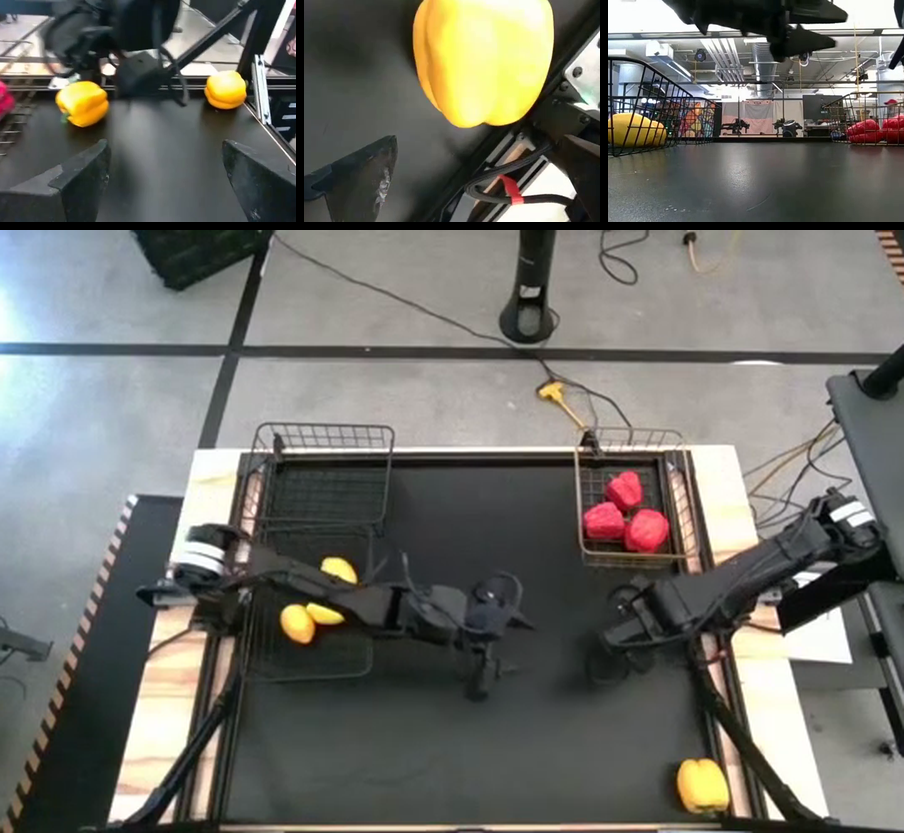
- The point at (344, 221) — depth? Answer in cm. Round it. Number only.
= 7
- Compute the norm of the vector from the point at (561, 24) to the point at (438, 179). Answer in cm. Round it. Number only.
= 18
- I want to know how far the point at (344, 221) is from the metal frame rail at (594, 69). Answer in cm. Round it. Number only.
= 21
- The metal frame rail at (594, 69): more than 10 centimetres from the lens or not? True or false?
= True
